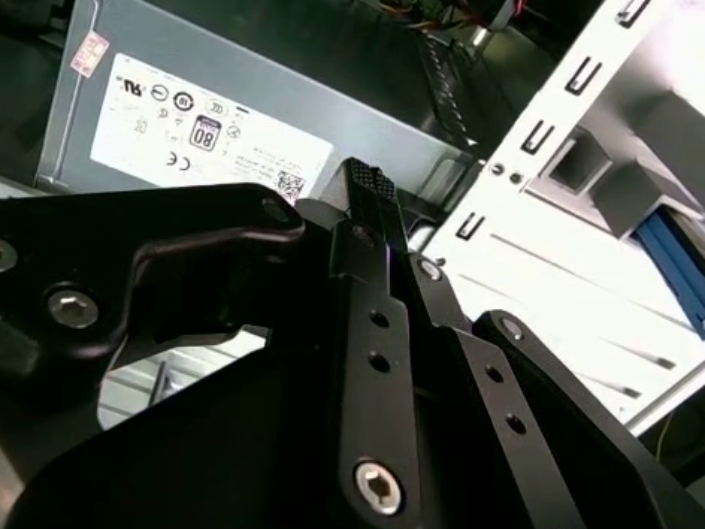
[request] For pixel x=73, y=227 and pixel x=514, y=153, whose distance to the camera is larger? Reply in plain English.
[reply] That would be pixel x=514, y=153.
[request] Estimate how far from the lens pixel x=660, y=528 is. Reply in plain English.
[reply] The camera is 8.3cm from pixel x=660, y=528.
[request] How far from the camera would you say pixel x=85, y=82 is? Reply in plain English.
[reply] Roughly 18.9cm from the viewpoint.
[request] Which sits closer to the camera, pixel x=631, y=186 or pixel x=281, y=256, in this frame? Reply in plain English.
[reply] Closer: pixel x=281, y=256
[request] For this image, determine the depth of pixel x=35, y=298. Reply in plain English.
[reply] Roughly 6.9cm from the viewpoint.
